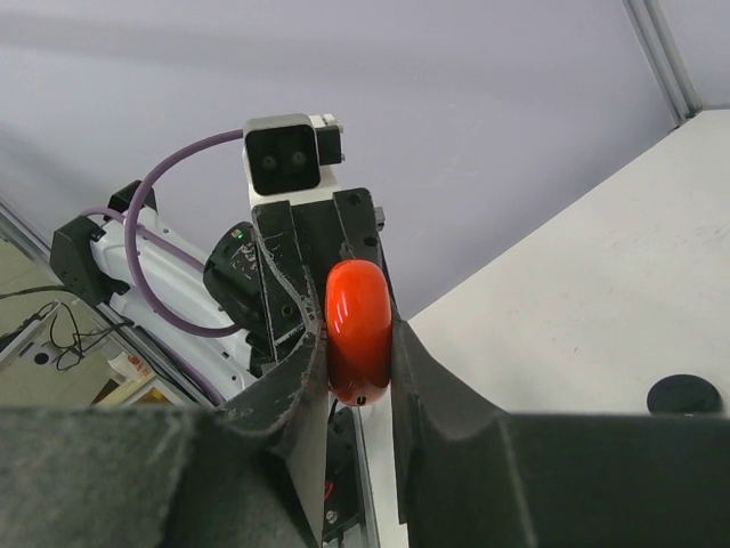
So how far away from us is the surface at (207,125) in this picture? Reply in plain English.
27.9 inches or so.

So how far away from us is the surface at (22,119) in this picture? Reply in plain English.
26.5 inches or so.

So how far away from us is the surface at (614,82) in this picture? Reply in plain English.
29.8 inches or so.

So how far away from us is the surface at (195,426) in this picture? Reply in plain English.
1.4 inches or so.

